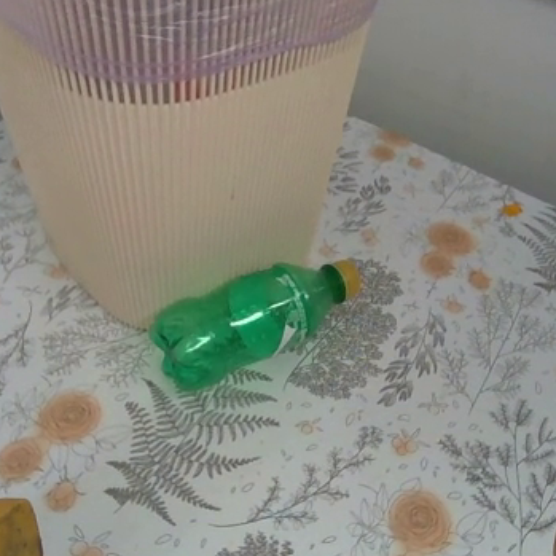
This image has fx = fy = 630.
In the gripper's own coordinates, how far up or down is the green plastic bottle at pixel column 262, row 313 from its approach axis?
12.3cm down
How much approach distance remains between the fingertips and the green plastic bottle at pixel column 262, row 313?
31.0cm
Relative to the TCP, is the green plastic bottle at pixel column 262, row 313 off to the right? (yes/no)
no
